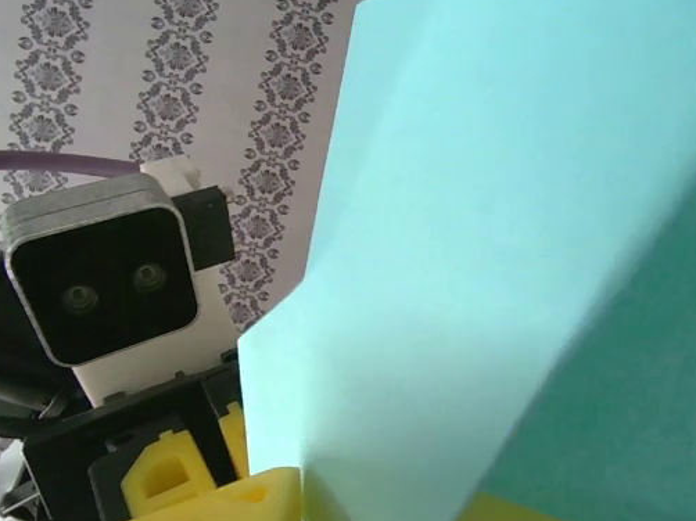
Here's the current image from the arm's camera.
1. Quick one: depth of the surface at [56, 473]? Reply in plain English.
Along the camera's viewing axis, the surface at [56, 473] is 145 millimeters out.
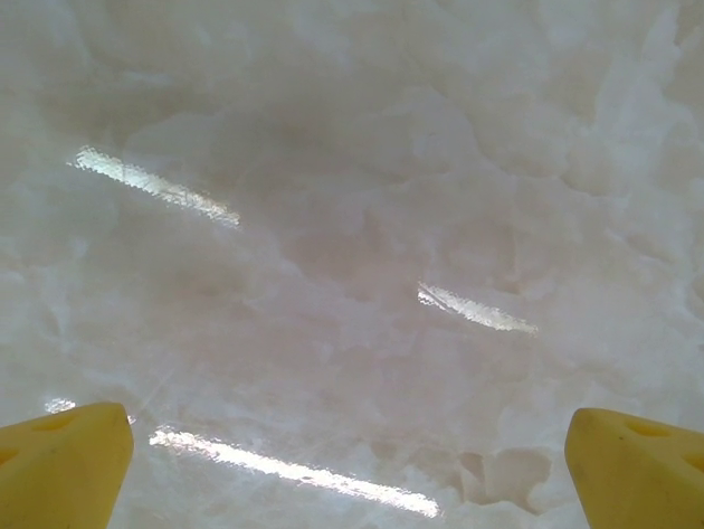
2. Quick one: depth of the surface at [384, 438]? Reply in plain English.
Along the camera's viewing axis, the surface at [384, 438] is 163 millimeters out.
